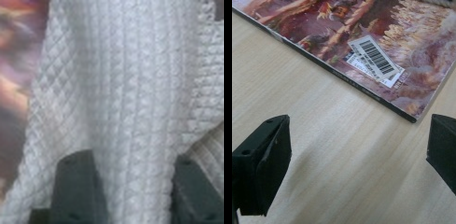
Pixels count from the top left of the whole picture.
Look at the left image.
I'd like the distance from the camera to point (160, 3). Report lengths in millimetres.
93mm.

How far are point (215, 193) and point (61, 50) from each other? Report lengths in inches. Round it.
2in.

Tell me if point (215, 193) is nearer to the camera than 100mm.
Yes.

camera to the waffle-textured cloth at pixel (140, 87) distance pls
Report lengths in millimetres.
85mm.

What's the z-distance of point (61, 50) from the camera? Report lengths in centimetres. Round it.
10cm.

